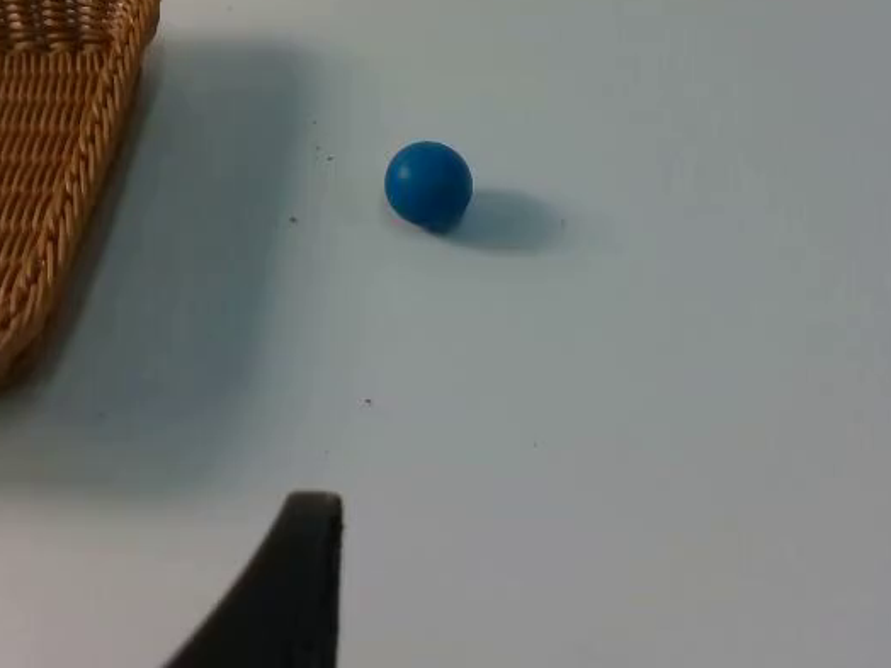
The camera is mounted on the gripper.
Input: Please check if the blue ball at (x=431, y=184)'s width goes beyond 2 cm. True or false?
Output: true
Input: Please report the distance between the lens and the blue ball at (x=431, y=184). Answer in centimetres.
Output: approximately 48.3 cm
